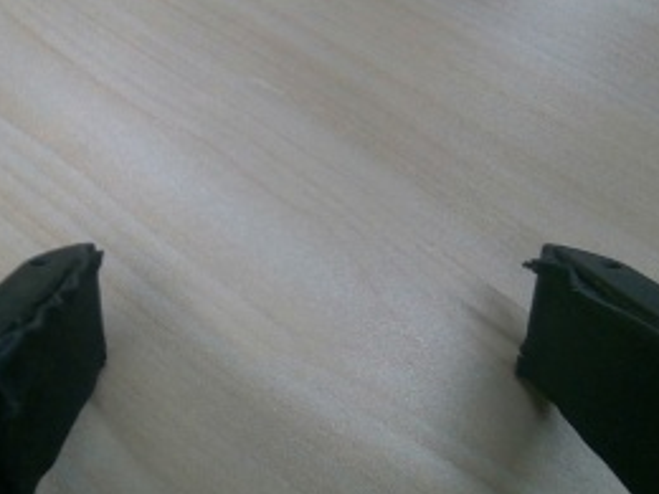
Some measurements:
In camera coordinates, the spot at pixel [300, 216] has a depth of 12 cm.
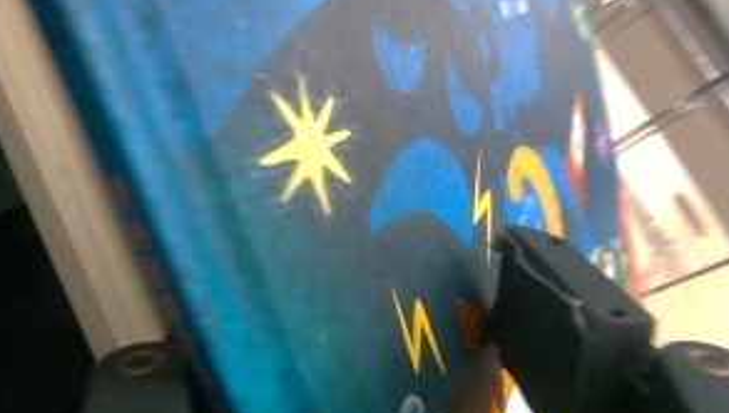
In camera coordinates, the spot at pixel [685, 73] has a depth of 143 cm.
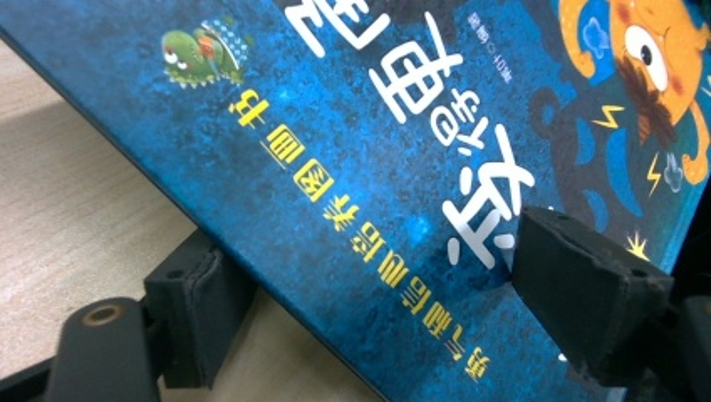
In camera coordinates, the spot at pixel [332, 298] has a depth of 7 cm.
